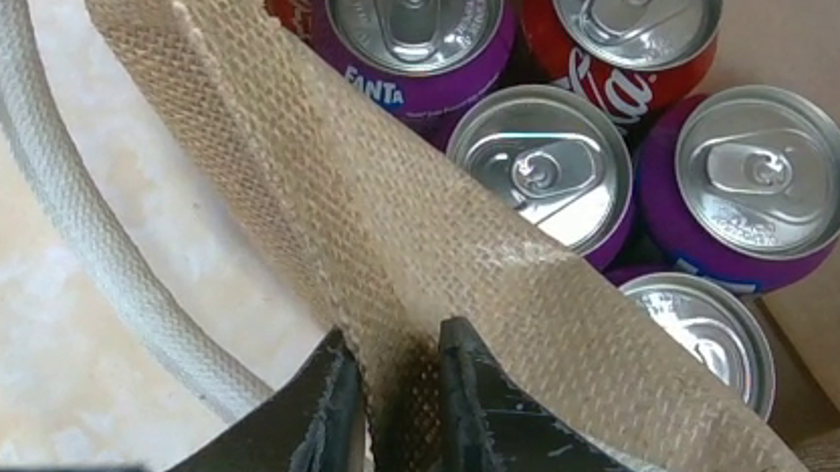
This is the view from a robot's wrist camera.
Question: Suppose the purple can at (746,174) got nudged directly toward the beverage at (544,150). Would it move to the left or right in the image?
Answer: Left

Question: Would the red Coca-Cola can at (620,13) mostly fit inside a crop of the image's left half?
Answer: No

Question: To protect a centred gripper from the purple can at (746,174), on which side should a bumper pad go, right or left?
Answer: Right

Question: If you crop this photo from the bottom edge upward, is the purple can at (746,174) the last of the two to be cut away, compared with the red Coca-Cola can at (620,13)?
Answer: No

